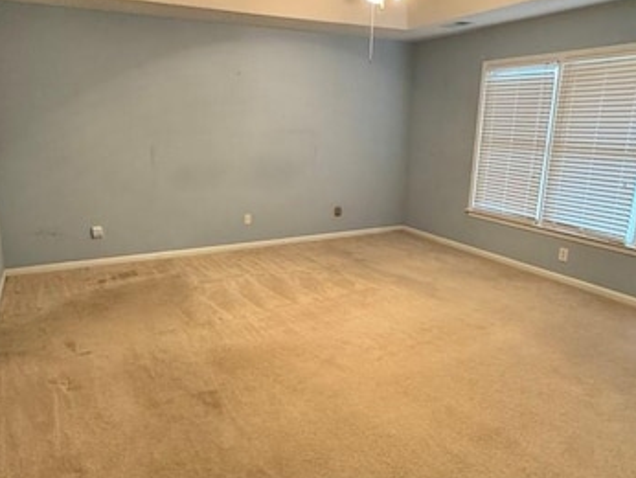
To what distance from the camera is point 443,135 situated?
18.3 feet

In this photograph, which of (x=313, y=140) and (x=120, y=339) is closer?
(x=120, y=339)

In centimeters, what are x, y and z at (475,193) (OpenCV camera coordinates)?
(170, -50, 530)

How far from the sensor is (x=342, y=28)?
4.82m

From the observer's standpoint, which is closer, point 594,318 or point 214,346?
point 214,346

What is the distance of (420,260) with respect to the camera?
5024 mm

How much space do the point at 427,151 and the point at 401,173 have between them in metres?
0.48

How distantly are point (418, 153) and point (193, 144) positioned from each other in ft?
9.25

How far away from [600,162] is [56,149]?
4.74m

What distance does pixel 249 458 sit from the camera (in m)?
2.06

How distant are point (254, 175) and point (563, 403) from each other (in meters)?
3.58

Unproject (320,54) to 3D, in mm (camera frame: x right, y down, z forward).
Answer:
(7, -2069, 5212)

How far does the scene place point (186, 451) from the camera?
207 cm

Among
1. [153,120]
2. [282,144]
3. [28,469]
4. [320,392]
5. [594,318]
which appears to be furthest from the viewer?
[282,144]

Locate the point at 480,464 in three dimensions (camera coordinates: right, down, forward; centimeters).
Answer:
(69, 97, 211)

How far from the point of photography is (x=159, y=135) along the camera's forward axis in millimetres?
4476

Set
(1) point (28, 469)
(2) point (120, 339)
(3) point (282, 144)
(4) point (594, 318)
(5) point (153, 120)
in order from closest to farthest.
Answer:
(1) point (28, 469) < (2) point (120, 339) < (4) point (594, 318) < (5) point (153, 120) < (3) point (282, 144)

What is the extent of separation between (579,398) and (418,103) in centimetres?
409

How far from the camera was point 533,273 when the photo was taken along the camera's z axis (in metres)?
4.70

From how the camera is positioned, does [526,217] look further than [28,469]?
Yes

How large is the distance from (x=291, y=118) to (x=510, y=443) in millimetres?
3911

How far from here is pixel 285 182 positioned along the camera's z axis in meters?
5.34

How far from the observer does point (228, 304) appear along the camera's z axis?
12.2 ft
